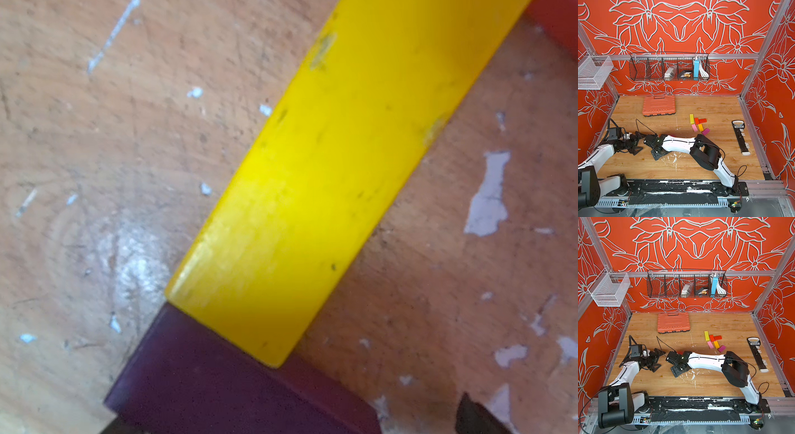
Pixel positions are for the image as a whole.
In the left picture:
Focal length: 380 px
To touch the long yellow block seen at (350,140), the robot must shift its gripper 9 mm to the right, 66 mm up and 12 mm forward.
